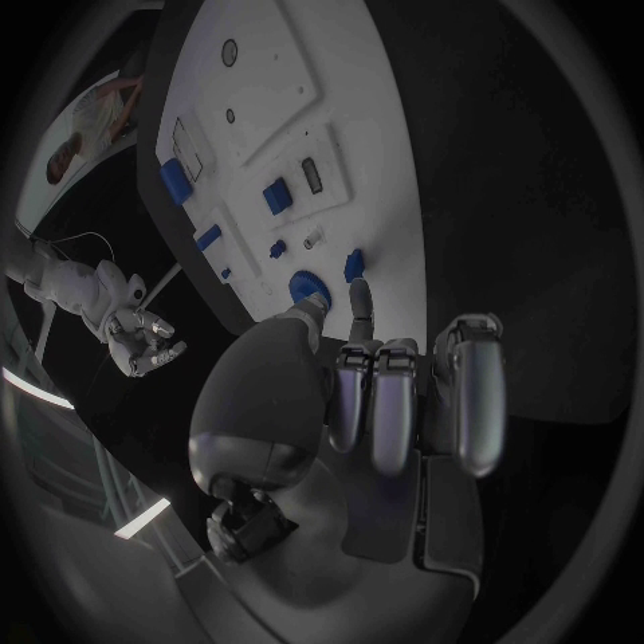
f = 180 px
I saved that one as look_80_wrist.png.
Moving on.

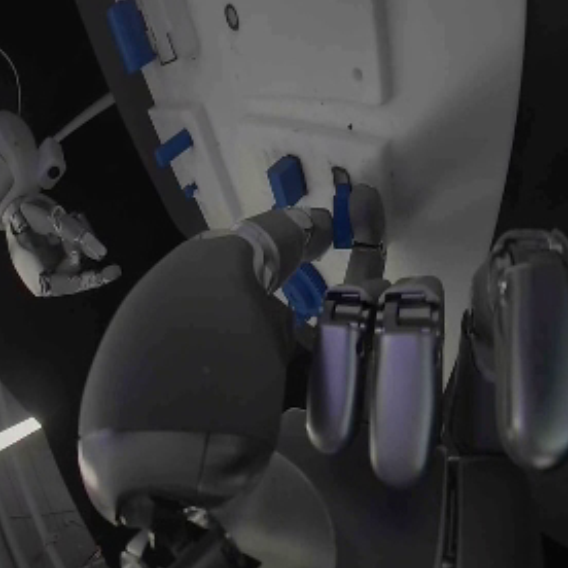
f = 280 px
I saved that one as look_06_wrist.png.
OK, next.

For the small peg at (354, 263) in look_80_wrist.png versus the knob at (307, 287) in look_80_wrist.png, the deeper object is the knob.
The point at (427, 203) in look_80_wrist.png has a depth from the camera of 11 centimetres.
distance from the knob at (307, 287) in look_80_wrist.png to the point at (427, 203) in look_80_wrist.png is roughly 15 centimetres
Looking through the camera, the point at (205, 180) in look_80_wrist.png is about 20 centimetres away.
